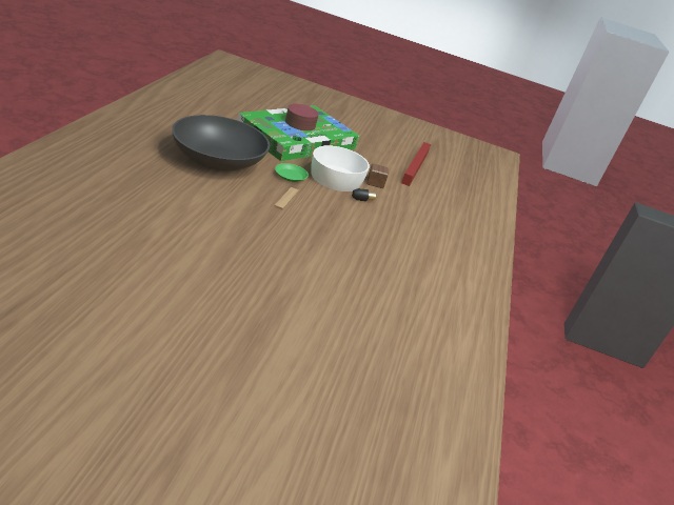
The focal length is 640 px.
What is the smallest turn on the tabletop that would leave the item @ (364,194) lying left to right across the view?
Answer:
about 11°
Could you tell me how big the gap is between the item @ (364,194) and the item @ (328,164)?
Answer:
about 0.5 in
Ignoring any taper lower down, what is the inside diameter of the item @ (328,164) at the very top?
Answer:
about 3.4 in
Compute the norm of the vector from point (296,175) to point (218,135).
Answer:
about 5.5 in
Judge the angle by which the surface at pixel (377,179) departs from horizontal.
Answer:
about 90°
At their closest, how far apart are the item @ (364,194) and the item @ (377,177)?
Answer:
about 1.7 in
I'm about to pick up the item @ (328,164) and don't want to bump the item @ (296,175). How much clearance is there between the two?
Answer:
about 0.3 in
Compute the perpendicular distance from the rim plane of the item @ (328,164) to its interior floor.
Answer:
about 1.2 in
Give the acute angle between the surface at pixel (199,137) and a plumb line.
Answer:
about 54°
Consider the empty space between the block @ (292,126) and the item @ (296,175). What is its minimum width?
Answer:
about 0.8 in
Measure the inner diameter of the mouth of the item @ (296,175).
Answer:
about 1.9 in
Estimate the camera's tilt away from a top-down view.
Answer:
about 58°
